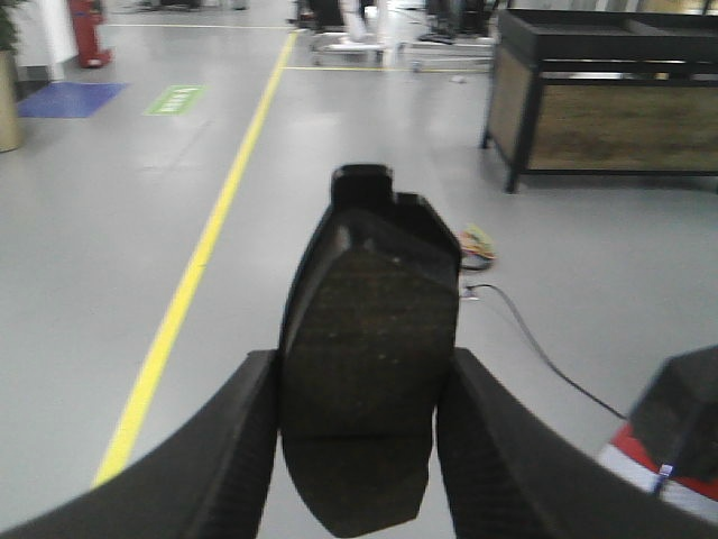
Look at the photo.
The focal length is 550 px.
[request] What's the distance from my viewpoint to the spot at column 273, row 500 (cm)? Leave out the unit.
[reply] 123.9
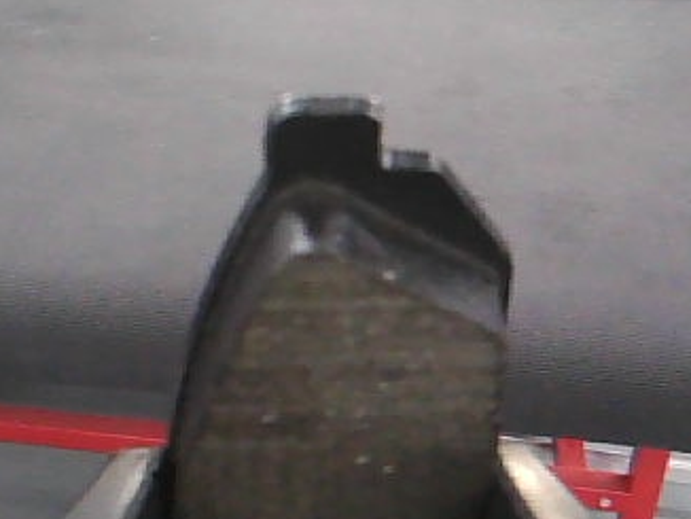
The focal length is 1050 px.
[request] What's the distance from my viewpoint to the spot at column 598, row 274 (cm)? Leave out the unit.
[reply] 67.8
